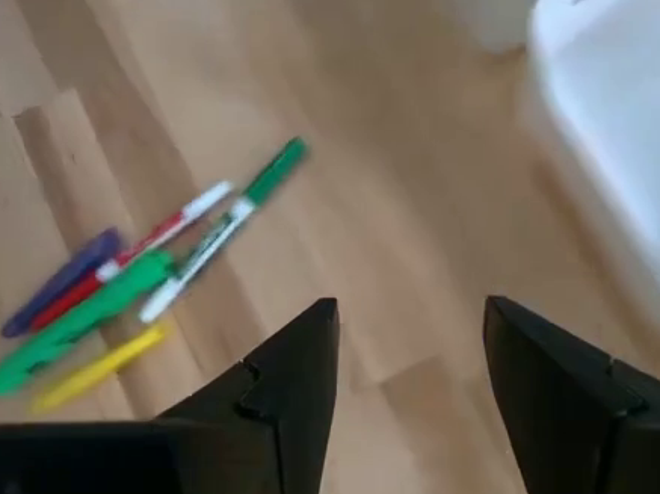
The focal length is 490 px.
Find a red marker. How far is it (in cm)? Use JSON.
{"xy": [177, 222], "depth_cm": 28.6}
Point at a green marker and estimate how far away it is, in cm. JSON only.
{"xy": [255, 195], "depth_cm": 28.6}
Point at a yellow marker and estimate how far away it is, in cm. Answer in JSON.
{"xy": [94, 373], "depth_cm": 27.2}
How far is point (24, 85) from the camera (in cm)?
30.9
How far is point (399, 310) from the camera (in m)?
0.275
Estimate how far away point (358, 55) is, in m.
0.298
